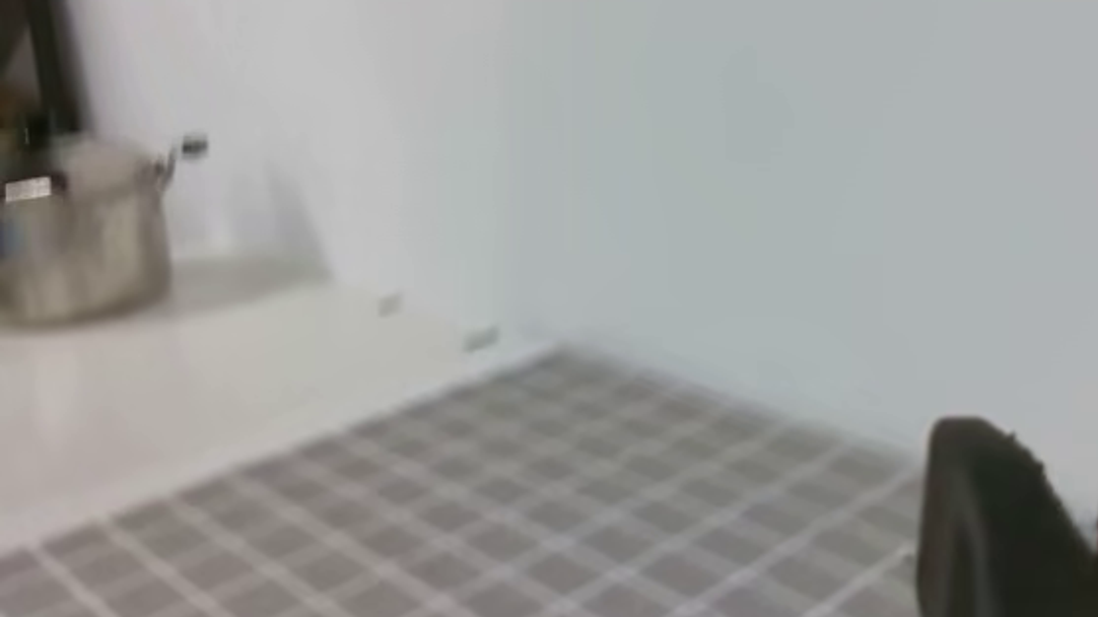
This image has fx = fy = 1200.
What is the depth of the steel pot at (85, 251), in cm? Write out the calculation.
Real span ≈ 16.9 cm
Edges: (103, 142), (103, 312)
Apparent span = 312 − 142 = 170 px
Distance from the camera = focal length × real span / apparent span = 1200 × 16.9 / 170 = 119.3 cm
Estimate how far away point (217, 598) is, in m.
0.596
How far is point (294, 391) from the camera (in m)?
0.890
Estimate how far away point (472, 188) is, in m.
0.988
